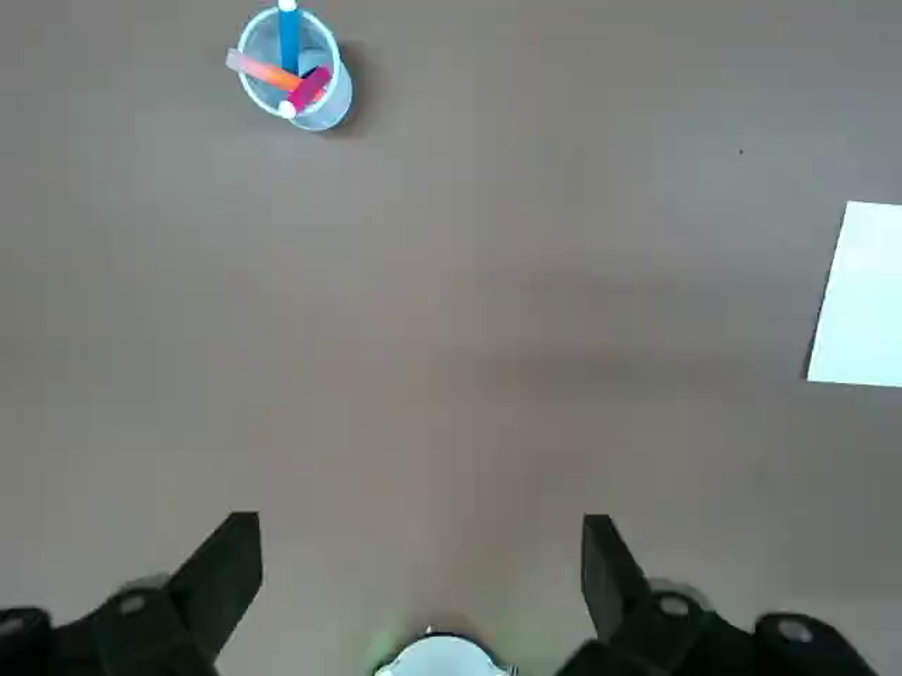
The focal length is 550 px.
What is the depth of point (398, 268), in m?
0.626
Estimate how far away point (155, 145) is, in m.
0.594
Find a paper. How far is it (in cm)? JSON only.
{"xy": [856, 351], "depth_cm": 64.7}
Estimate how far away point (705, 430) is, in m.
0.673
